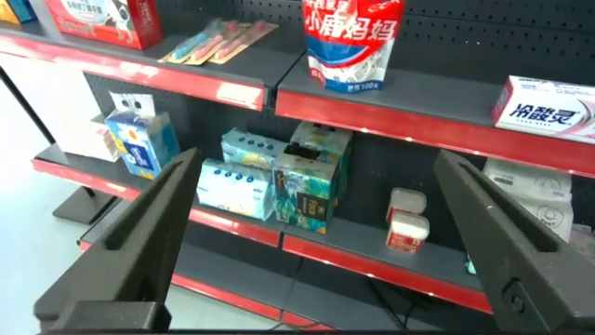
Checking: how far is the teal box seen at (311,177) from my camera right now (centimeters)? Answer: That's 65.3 cm.
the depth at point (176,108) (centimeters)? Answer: About 97.9 cm from the camera.
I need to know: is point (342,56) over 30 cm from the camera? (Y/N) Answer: Y
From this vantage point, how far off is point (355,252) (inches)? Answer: Around 28.7 in.
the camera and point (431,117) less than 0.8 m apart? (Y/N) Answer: Y
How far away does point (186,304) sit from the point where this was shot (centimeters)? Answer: About 117.4 cm from the camera.
